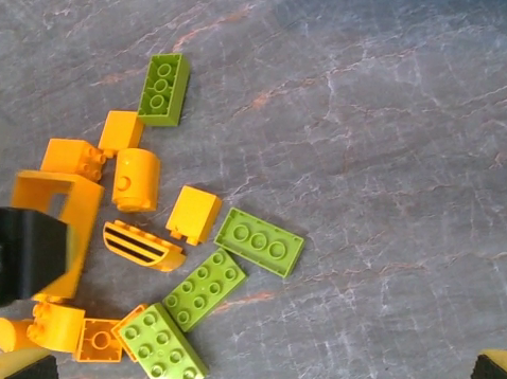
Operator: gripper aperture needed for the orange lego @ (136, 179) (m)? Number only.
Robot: 0.038
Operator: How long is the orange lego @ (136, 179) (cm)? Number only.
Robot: 5.4
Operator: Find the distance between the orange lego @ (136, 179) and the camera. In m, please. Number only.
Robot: 0.345
